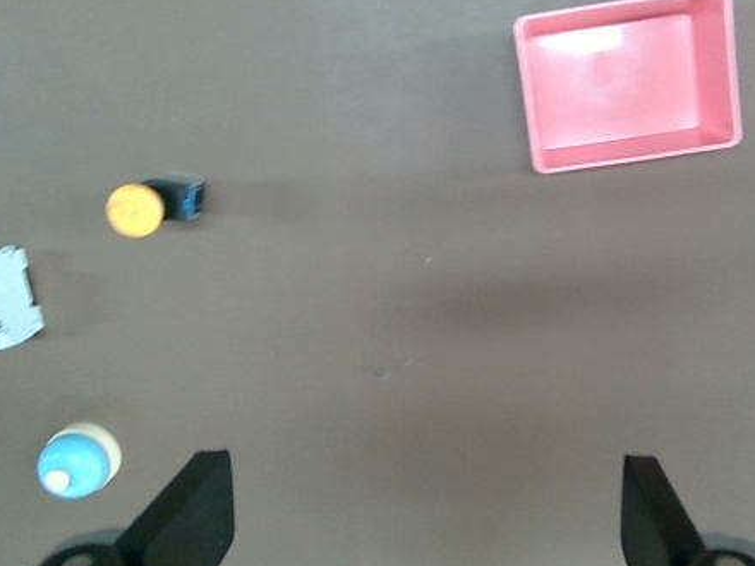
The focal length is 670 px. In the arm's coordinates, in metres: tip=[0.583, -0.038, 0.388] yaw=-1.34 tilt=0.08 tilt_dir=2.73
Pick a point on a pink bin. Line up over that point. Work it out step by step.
Pink bin: at (632, 78)
Where the gripper would land: (484, 216)
Offset right in the picture ≈ 0.117 m
Offset up in the picture ≈ 0.110 m
Picture right, in the arm's axes = (cos(yaw), sin(yaw)) = (cos(-1.34), sin(-1.34)) = (0.229, -0.973)
Picture up, in the arm's axes = (-sin(yaw), cos(yaw)) = (0.973, 0.229)
Move = offset right × picture right + offset up × picture up = 0.117 × (0.229, -0.973) + 0.110 × (0.973, 0.229) = (0.134, -0.089) m
New position = tip + move = (0.583, -0.038) + (0.134, -0.089) = (0.717, -0.127) m
Length of the move = √(0.134² + (-0.089)²) = 0.161 m
Lined up before the move (within 0.02 m)? 0.161 ≥ 0.02, so no
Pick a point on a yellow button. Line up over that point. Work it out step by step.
Yellow button: at (136, 210)
Where the gripper would land: (484, 216)
Offset right in the picture ≈ -0.251 m
Offset up in the picture ≈ 0.019 m
Picture right, in the arm's axes = (cos(yaw), sin(yaw)) = (cos(-1.34), sin(-1.34)) = (0.229, -0.973)
Picture up, in the arm's axes = (-sin(yaw), cos(yaw)) = (0.973, 0.229)
Move = offset right × picture right + offset up × picture up = -0.251 × (0.229, -0.973) + 0.019 × (0.973, 0.229) = (-0.039, 0.249) m
New position = tip + move = (0.583, -0.038) + (-0.039, 0.249) = (0.544, 0.211) m
Length of the move = √((-0.039)² + 0.249²) = 0.252 m
Lined up before the move (within 0.02 m)? 0.252 ≥ 0.02, so no
